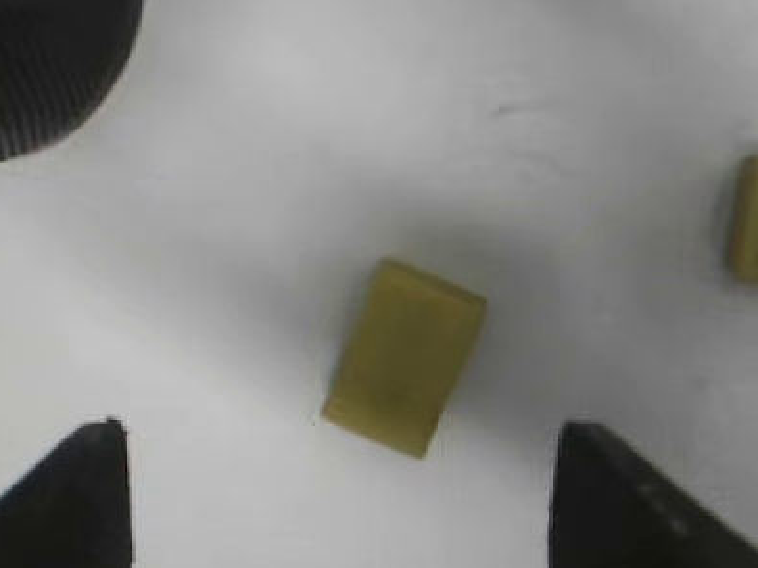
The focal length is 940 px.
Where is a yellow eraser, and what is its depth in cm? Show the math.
Position in the image: (405, 357)
Opposite edges: (373, 438), (437, 278)
Apparent size = sqrt((437 - 373)^2 + (438 - 278)^2) = 172 px
Actual size ≈ 3.5 cm
Depth = focal length * actual size / apparent size = 940 * 3.5 / 172 = 19.1 cm
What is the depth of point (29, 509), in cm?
9.3
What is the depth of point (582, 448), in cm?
10.8
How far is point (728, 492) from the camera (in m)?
0.18
